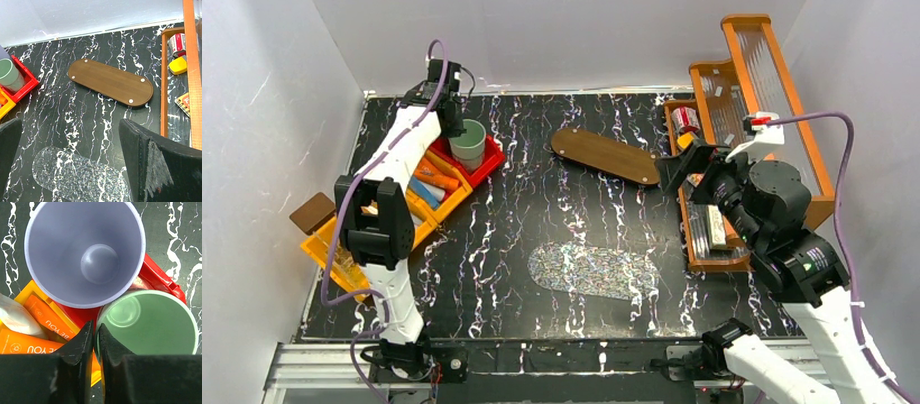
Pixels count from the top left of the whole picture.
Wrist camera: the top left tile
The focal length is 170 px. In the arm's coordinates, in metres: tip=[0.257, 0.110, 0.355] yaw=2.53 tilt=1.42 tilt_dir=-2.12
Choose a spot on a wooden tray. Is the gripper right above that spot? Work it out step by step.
Wooden tray: pixel (110, 81)
Where the gripper would land: (124, 169)
Error right in the image ≈ -0.001 m
Error up in the image ≈ 0.257 m
Image right, in the arm's axes = (cos(yaw), sin(yaw)) = (cos(2.53), sin(2.53)) = (-0.819, 0.574)
Image up, in the arm's axes = (-sin(yaw), cos(yaw)) = (-0.574, -0.819)
Move = error right · image right + error up · image up = -0.001 · (-0.819, 0.574) + 0.257 · (-0.574, -0.819) = (-0.147, -0.211) m
New position = tip + move = (0.257, 0.110) + (-0.147, -0.211) = (0.110, -0.101) m
Length of the move = √((-0.147)² + (-0.211)²) = 0.257 m
Lined up (within 0.02 m)? 0.257 ≥ 0.02, so no
